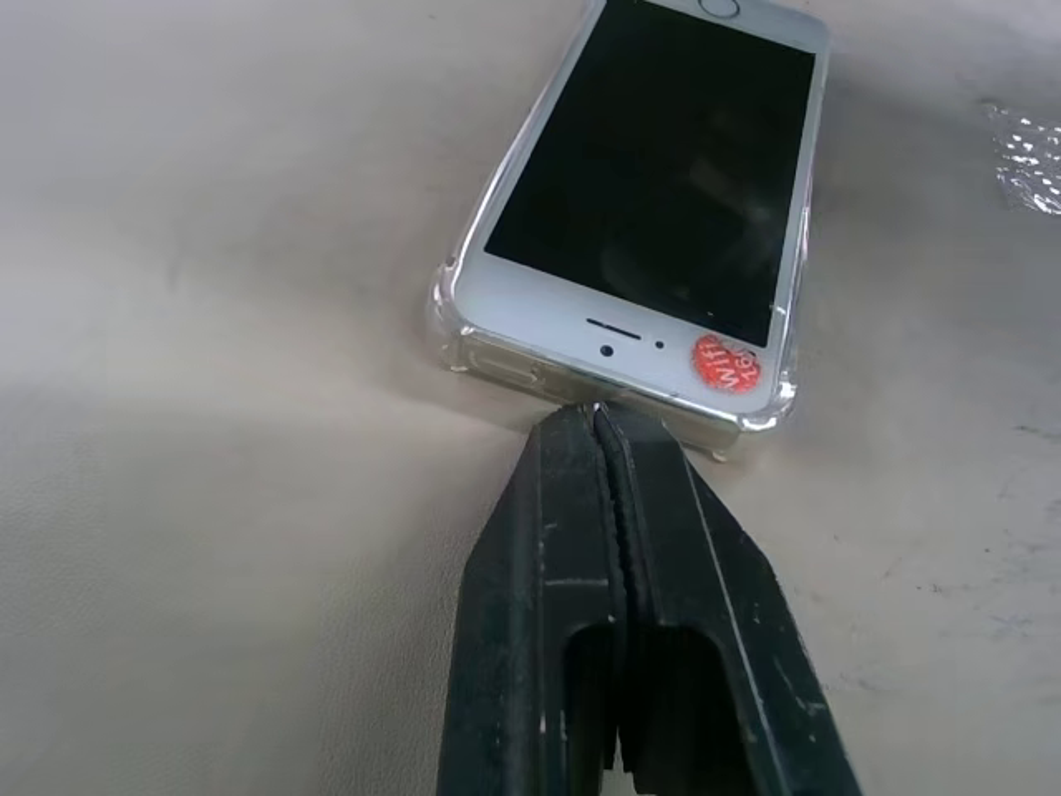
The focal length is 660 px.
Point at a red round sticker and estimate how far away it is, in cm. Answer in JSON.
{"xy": [726, 365], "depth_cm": 10.4}
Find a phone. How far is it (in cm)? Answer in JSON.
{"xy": [627, 261], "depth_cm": 11.3}
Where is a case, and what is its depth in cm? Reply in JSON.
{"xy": [469, 349], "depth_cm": 10.2}
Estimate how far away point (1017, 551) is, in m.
0.103
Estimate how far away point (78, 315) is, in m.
0.100
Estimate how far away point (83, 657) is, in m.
0.078
